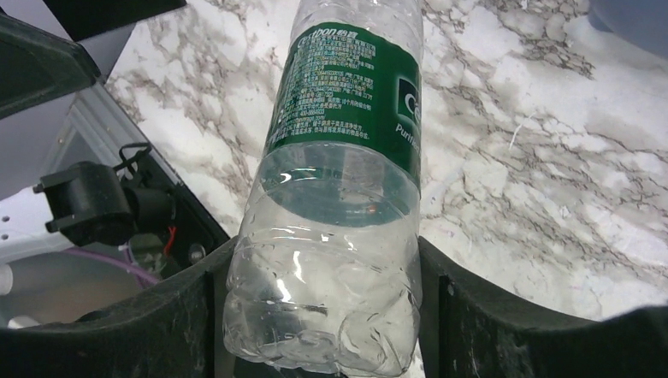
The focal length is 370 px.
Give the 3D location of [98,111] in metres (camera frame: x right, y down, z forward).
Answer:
(-0.383, -0.126, 0.612)

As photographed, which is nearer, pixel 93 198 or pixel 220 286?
pixel 220 286

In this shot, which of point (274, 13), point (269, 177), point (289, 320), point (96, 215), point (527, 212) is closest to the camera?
point (289, 320)

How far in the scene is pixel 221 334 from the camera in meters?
0.107

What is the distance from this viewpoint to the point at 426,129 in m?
0.373

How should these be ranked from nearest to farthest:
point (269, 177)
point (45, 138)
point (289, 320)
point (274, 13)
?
point (289, 320) → point (269, 177) → point (274, 13) → point (45, 138)

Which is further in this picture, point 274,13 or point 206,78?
point 206,78

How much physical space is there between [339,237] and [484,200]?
28.0 cm

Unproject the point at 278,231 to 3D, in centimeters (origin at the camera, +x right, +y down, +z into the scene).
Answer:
(-1.6, 1.2, 10.6)

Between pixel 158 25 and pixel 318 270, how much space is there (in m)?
0.585

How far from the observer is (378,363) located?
0.323ft

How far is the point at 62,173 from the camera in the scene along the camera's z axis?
402mm

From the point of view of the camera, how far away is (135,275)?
559 millimetres

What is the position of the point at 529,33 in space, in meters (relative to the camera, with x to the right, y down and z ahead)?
(0.179, -0.142, 0.333)

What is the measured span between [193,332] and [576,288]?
1.092 ft

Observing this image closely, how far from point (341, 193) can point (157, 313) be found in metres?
0.056

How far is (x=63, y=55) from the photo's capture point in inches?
4.93

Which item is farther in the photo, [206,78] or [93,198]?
[206,78]

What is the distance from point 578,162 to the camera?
0.312 m

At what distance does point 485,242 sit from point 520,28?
20.0 centimetres

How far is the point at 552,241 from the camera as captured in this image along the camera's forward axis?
0.319 meters

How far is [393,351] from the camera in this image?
10.1 cm

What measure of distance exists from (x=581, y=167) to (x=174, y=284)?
33.6 centimetres
